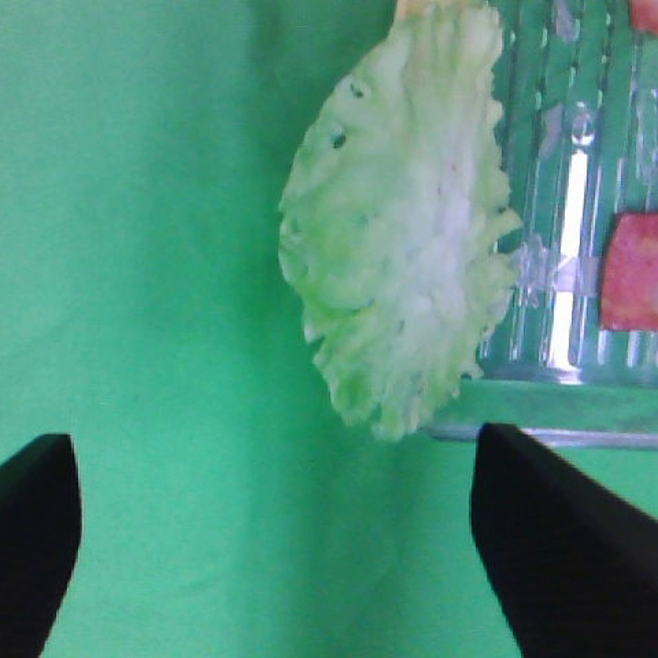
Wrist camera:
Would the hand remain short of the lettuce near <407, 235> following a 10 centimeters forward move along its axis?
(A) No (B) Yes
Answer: A
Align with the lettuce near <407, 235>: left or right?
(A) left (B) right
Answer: B
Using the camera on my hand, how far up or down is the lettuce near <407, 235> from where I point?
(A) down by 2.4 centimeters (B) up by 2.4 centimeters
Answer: B
